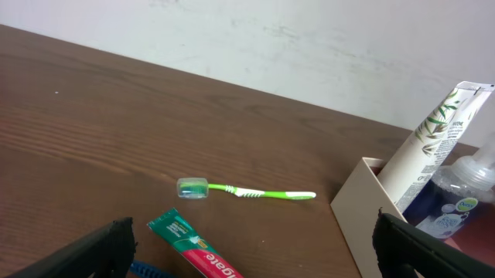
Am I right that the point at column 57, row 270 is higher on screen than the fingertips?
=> No.
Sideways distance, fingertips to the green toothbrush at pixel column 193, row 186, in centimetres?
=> It comes to 6.7cm to the left.
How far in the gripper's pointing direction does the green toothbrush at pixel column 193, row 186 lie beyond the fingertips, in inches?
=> Still 7.0in.
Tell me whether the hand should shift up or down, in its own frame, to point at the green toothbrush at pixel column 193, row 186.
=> Go down.
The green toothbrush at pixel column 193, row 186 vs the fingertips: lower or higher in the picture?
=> In the picture, the green toothbrush at pixel column 193, row 186 appears higher than the fingertips.
